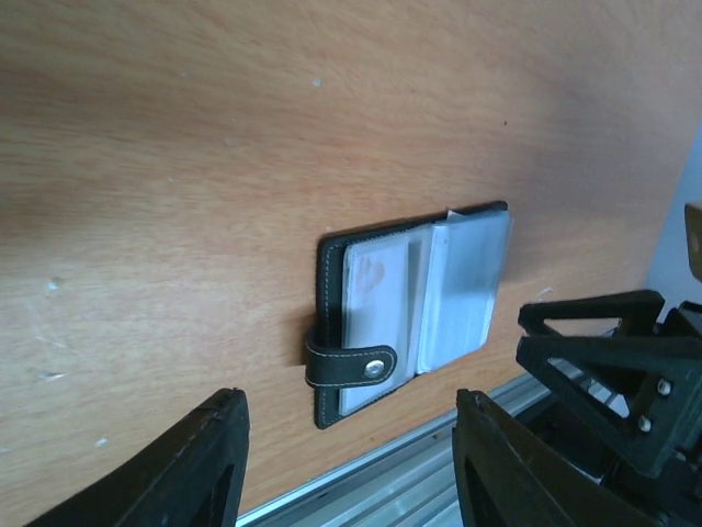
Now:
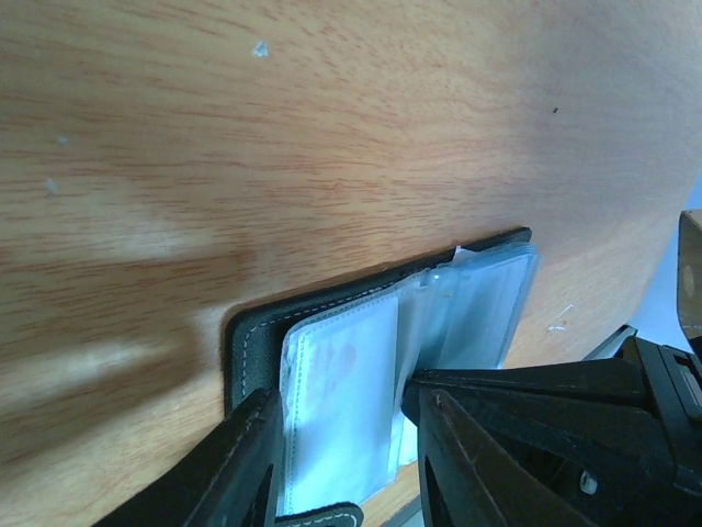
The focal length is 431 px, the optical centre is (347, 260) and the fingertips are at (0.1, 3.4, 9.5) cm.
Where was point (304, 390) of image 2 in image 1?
[354, 284]
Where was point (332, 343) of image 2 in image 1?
[370, 258]
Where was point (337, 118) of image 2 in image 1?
[354, 118]
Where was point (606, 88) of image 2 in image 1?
[548, 110]
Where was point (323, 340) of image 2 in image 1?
[364, 255]
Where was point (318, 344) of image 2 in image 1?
[361, 256]
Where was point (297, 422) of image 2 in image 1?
[351, 305]
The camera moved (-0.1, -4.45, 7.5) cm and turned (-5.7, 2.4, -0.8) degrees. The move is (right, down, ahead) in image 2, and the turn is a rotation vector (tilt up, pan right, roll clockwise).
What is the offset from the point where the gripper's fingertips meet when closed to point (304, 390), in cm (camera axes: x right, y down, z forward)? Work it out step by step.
Same point in image 1: (354, 284)
Lens distortion: small
With the camera's turn undone = (354, 284) rotated by (5.7, -2.4, 0.8) degrees = (336, 241)
Parallax in y = 241 - 390 = -149 px
Pixels from centre = 241 - 260 = -19 px
Depth = (focal length * move down - pixels from centre * move ahead) / parallax = (431 * (-4.45) - (-19) * 7.5) / (-149) = (-1917.95 - (-142.5)) / (-149) = -1775.45 / (-149) = 11.9 cm
Right of the camera = (x - centre x) * depth / focal length = (304 - 347) * 11.9 / 431 = -1.2 cm
Down from the camera = (y - centre y) * depth / focal length = (390 - 260) * 11.9 / 431 = 3.6 cm
Offset = (right, down, depth) - fingertips = (-1.2, 3.6, 11.9) - (0.1, 3.4, 9.5) = (-1.3, 0.2, 2.4) cm
Between the fingers? no
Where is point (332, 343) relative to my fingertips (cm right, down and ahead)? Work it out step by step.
Same point in image 1: (370, 258)
Lens distortion: small
With the camera's turn undone = (370, 258) rotated by (5.7, -2.4, 0.8) degrees = (352, 215)
Parallax in y = 215 - 343 = -128 px
Pixels from centre = 215 - 260 = -45 px
Depth = (focal length * move down - pixels from centre * move ahead) / parallax = (431 * (-4.45) - (-45) * 7.5) / (-128) = (-1917.95 - (-337.5)) / (-128) = -1580.45 / (-128) = 12.3 cm
Right of the camera = (x - centre x) * depth / focal length = (332 - 347) * 12.3 / 431 = -0.4 cm
Down from the camera = (y - centre y) * depth / focal length = (343 - 260) * 12.3 / 431 = 2.4 cm
Offset = (right, down, depth) - fingertips = (-0.4, 2.4, 12.3) - (0.1, 3.4, 9.5) = (-0.5, -1.0, 2.8) cm
Between the fingers? no
